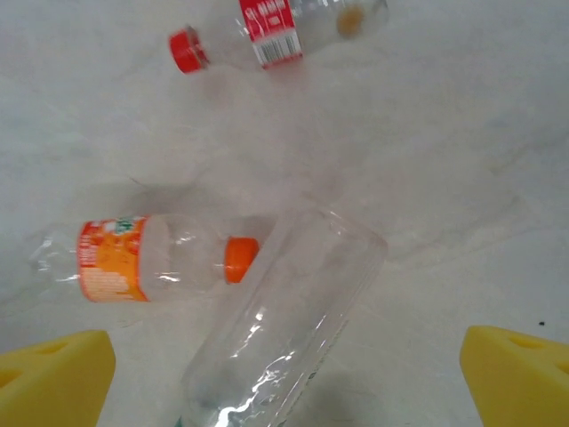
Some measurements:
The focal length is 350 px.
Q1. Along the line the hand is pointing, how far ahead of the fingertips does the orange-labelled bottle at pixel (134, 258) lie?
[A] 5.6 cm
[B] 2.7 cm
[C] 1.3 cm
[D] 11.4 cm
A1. D

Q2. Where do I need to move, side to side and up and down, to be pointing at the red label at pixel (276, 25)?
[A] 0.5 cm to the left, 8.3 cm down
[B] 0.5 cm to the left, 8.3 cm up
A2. B

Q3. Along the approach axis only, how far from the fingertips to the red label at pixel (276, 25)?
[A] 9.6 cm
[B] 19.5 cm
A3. B

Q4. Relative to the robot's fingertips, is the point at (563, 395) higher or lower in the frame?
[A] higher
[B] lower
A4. B

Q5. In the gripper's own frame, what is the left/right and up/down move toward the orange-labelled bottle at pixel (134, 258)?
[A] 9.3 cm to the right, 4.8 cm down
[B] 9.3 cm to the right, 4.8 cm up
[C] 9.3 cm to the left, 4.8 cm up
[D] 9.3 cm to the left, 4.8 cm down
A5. D

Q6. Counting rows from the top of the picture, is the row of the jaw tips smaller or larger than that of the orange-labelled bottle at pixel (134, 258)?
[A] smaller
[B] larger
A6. B

